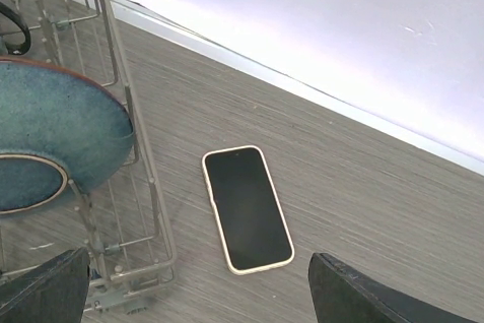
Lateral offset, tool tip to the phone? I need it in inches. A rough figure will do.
right 2 in
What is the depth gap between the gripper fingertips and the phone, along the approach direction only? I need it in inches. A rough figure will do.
about 8 in
